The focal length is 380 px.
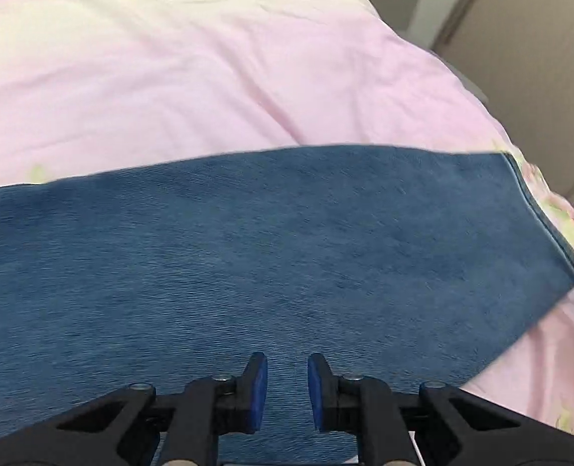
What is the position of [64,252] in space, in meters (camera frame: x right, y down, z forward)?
(-0.136, 0.009, 0.200)

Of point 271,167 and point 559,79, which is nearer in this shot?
point 271,167

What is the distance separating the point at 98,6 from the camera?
0.364 m

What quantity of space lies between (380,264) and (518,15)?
1535mm

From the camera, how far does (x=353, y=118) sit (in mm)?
352

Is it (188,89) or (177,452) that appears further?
(188,89)

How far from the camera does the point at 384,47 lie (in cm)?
46.0

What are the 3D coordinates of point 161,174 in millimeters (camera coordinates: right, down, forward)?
(-88, -43, 251)

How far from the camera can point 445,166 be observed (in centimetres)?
33.7

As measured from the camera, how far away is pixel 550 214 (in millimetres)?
367

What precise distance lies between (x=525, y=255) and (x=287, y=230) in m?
0.231

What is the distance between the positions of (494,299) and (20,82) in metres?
0.458

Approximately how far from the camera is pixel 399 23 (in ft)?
3.591

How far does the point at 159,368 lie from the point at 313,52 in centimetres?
37.2

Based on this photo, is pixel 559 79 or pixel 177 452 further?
pixel 559 79

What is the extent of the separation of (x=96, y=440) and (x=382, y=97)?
41.9 centimetres

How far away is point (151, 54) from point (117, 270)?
0.794ft

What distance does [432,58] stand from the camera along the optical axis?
0.501 m

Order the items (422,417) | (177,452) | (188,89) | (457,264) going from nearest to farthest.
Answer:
(177,452), (422,417), (457,264), (188,89)

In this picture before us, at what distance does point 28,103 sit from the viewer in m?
0.255

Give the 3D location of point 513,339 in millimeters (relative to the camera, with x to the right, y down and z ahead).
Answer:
(174, 78, 240)

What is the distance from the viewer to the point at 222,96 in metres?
0.318

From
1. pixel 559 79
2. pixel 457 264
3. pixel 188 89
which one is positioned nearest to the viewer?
pixel 457 264
